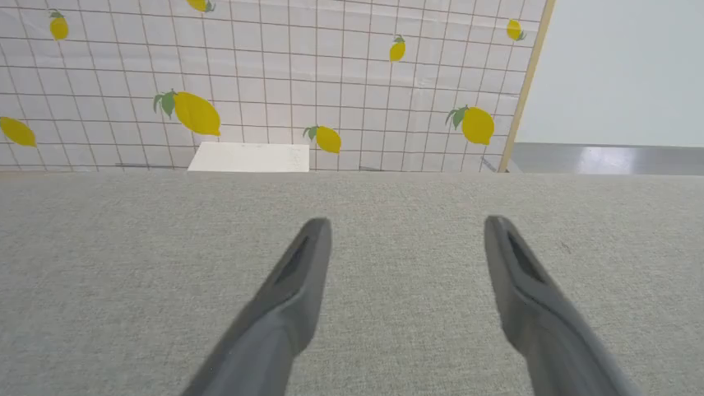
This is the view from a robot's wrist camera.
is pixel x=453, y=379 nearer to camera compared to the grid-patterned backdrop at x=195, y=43 Yes.
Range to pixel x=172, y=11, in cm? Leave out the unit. 73.5
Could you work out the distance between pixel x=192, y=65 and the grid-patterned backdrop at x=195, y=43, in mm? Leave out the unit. 43
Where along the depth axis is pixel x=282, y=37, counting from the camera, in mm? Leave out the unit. 771
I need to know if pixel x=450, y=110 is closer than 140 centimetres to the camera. Yes.
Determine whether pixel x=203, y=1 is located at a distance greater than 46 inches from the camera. No.
